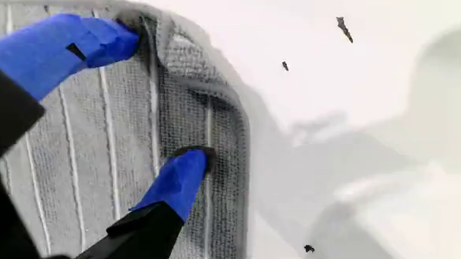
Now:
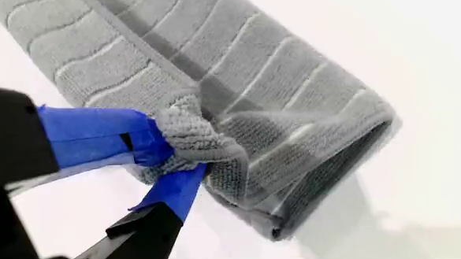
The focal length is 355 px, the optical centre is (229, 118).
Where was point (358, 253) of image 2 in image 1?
out of view
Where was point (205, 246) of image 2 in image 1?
out of view
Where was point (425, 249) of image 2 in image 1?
out of view
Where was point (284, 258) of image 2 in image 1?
out of view
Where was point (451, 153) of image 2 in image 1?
out of view
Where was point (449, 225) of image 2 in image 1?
out of view
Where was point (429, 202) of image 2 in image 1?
out of view
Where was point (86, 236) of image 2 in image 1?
out of view
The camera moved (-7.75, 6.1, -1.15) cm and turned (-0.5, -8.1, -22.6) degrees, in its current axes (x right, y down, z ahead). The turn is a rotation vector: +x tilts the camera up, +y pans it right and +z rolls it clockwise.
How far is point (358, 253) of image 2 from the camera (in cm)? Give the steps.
Same point in image 1: out of view, so can't triangulate
Depth by eye ≈ 19.6 cm
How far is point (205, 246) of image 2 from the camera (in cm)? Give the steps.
Same point in image 1: out of view, so can't triangulate
Depth by eye ≈ 24.3 cm
